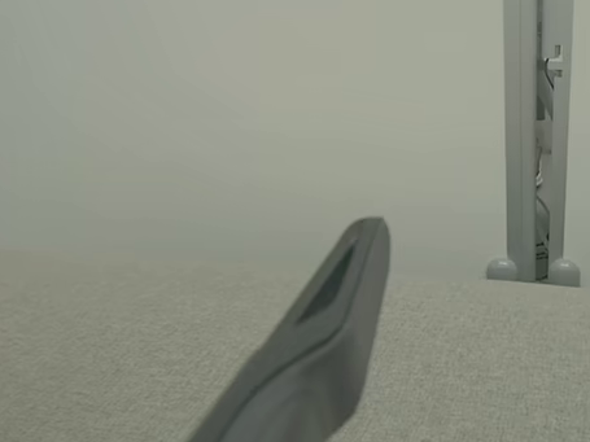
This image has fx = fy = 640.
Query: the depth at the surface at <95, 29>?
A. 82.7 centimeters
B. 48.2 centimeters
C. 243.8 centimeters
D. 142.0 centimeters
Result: A
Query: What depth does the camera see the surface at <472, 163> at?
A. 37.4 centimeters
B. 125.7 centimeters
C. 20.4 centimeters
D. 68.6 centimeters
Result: D
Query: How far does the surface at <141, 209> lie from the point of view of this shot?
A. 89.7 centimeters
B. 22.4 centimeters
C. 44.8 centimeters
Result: A
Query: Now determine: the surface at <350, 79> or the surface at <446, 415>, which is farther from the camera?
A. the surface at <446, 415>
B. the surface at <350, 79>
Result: B
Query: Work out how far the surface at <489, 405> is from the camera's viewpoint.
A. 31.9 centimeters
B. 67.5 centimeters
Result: A
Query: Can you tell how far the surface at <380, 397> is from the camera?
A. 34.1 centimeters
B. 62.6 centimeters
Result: A
